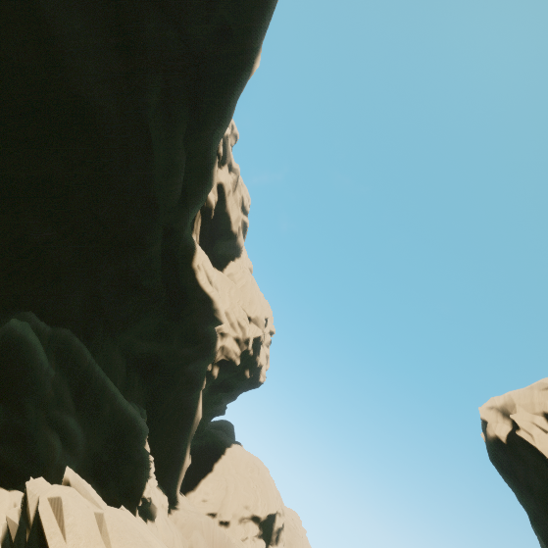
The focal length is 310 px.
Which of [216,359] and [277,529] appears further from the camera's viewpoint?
[277,529]

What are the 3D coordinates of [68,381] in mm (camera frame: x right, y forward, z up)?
(-9896, 14355, -5189)

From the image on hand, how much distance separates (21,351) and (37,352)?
840 millimetres

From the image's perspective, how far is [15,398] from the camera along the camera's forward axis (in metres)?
10.6

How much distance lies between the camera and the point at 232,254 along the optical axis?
55867mm

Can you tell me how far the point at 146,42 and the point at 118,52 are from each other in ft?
6.21

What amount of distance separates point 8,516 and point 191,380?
92.3 ft

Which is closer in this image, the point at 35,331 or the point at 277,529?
the point at 35,331

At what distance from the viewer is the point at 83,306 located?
59.5ft

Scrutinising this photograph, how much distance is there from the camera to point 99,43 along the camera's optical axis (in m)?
13.5

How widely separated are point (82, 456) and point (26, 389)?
5720 millimetres

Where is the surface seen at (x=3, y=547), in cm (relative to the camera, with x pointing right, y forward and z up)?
(-475, 509, -480)

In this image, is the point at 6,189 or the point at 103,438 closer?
the point at 6,189

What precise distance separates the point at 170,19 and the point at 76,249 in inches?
502

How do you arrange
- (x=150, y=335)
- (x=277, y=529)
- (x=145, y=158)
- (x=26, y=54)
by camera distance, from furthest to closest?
(x=277, y=529) > (x=150, y=335) > (x=145, y=158) > (x=26, y=54)

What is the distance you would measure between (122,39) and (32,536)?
16976 millimetres

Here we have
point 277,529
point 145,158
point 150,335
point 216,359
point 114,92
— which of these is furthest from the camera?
point 277,529

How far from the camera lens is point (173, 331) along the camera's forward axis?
90.5 ft

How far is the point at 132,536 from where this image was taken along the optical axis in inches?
138

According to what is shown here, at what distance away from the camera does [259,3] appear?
18.9 meters

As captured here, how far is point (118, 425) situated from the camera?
18.1 m

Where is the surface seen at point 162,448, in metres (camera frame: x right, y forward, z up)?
(-11.06, 29.69, -17.19)

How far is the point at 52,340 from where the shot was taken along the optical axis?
45.5 feet
